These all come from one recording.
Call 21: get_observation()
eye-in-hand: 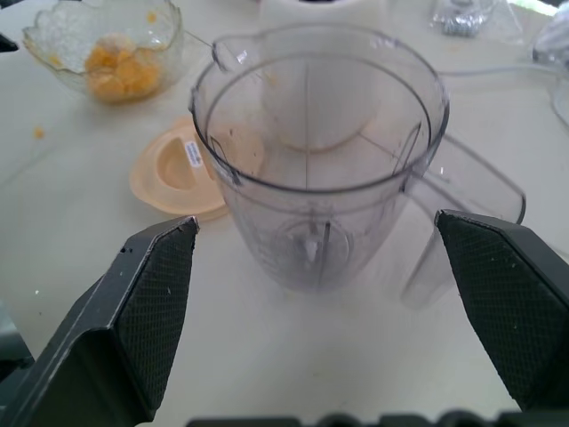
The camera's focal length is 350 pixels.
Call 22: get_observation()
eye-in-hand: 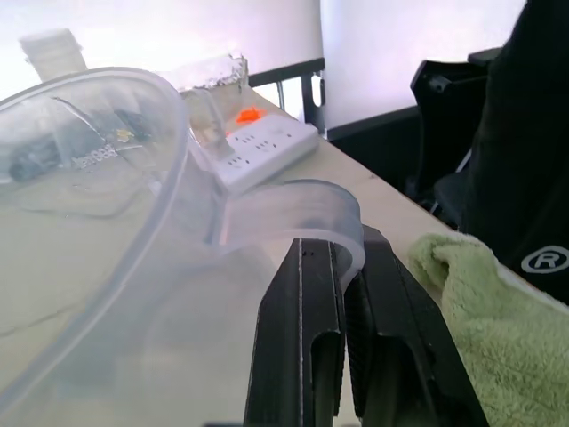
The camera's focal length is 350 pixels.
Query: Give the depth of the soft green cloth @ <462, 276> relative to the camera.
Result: ~21.4 centimetres
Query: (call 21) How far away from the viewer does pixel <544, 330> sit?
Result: ~6.1 centimetres
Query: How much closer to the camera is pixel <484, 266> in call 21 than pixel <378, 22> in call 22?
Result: 77.8 centimetres
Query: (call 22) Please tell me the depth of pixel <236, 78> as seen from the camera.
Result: ~55.9 centimetres
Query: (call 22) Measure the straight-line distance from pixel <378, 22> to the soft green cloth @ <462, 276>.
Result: ~82.6 centimetres
